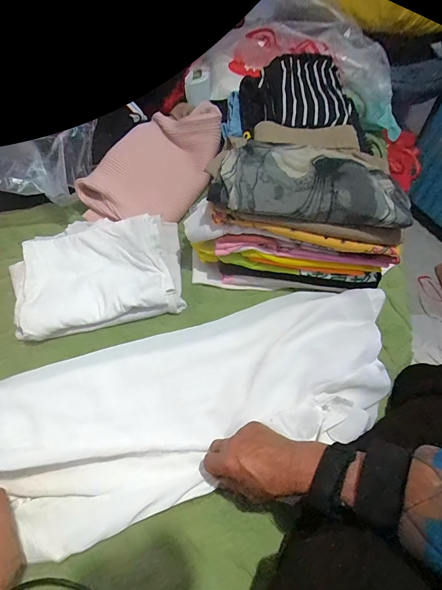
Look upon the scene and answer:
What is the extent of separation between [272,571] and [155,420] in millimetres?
201

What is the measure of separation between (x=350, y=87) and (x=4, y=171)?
72.9 cm

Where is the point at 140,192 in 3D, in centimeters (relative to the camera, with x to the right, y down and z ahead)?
(-14.8, -18.8, 61.5)

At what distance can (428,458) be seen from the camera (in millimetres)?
278

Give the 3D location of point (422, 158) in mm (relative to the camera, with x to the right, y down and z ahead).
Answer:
(757, -513, 1260)

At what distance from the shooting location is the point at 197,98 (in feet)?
2.68

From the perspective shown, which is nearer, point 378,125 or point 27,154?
point 27,154

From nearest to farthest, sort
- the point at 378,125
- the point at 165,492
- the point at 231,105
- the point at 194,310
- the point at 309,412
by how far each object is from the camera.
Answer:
the point at 165,492
the point at 309,412
the point at 194,310
the point at 231,105
the point at 378,125

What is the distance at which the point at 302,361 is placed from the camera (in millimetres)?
454

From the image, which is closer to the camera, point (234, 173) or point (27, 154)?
point (234, 173)

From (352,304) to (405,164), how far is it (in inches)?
30.70

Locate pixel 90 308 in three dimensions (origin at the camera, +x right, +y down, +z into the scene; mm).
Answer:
(-195, 20, 501)

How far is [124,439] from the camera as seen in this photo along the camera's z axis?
40.8 centimetres

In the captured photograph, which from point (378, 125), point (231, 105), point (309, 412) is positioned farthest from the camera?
point (378, 125)

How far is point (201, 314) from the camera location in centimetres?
53.2

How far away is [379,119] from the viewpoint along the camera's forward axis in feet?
2.53

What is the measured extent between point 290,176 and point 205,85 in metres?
0.54

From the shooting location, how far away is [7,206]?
63.5 centimetres

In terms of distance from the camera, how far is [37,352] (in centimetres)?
49.4

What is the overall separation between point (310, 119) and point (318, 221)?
214 millimetres

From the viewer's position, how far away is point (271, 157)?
17.79 inches

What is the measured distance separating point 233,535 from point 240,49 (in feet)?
3.07

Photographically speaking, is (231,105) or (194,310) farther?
(231,105)
